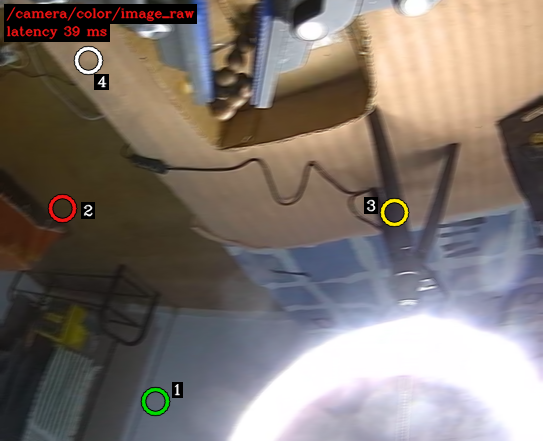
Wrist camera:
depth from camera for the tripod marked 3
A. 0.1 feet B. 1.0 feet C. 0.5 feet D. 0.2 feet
B
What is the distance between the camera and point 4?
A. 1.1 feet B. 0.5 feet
A
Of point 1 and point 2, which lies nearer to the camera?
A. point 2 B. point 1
A
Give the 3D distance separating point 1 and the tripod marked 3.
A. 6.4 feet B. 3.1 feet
A
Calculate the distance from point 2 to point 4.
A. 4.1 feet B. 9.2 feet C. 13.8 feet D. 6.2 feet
A
